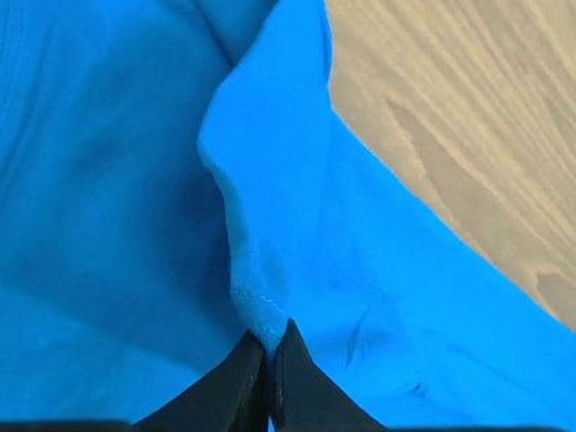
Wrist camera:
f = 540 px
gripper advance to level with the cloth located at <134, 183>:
9.1 cm
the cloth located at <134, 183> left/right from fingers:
left 6.3 cm
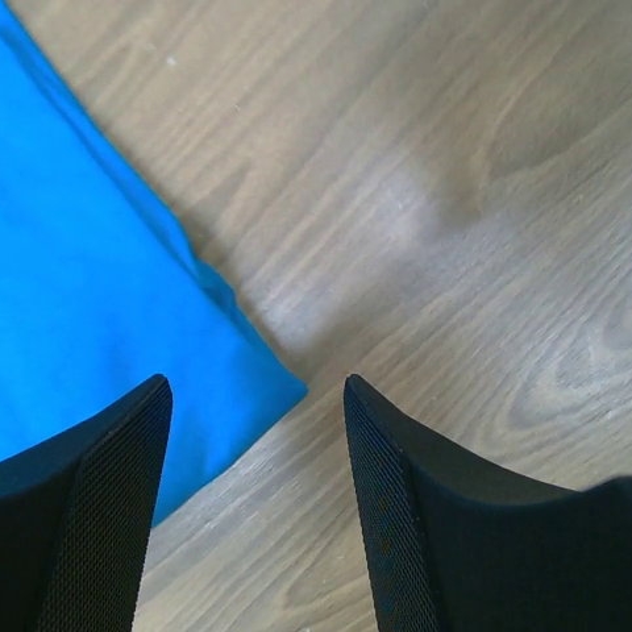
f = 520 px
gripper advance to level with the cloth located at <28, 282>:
5.3 cm
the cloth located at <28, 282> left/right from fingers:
left 8.8 cm
